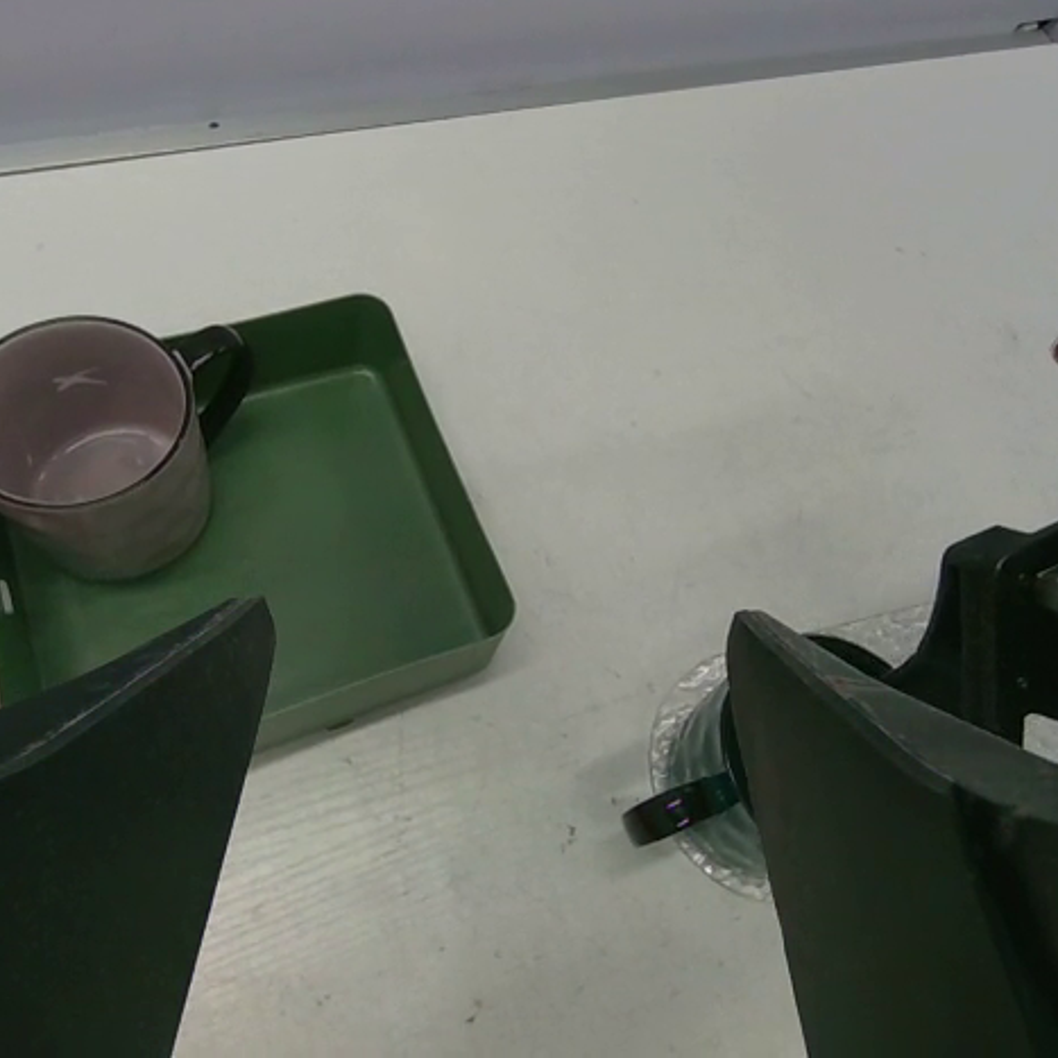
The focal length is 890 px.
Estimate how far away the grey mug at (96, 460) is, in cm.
37.5
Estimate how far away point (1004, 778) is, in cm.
7.8
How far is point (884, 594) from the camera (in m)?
0.47
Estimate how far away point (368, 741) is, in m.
0.39
